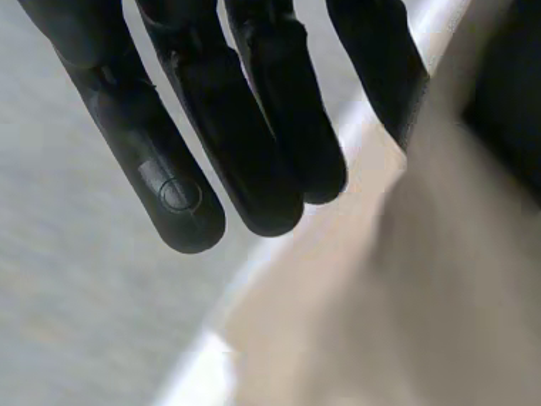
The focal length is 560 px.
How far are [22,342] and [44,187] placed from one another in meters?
0.175

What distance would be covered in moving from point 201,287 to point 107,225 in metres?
0.130

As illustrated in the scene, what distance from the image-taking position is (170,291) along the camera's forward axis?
686 mm

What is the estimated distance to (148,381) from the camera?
0.678 metres

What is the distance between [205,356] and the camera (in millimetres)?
638

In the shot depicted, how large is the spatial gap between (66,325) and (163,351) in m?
0.112

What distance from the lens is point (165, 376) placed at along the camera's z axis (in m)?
0.680

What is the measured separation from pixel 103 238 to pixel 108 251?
16 millimetres

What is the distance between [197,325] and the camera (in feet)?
2.269

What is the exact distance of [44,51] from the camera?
0.658 metres

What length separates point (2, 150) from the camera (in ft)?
2.120

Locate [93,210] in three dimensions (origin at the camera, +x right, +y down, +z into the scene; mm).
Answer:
(-200, 10, 667)

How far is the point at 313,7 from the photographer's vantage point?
0.733 metres

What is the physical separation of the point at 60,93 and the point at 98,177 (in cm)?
10.0

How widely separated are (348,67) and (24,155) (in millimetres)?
401

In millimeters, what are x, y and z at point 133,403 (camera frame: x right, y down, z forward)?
(-162, 240, 673)

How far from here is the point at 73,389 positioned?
25.95 inches

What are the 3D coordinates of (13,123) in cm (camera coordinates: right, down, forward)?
(-27.6, -8.5, 64.9)
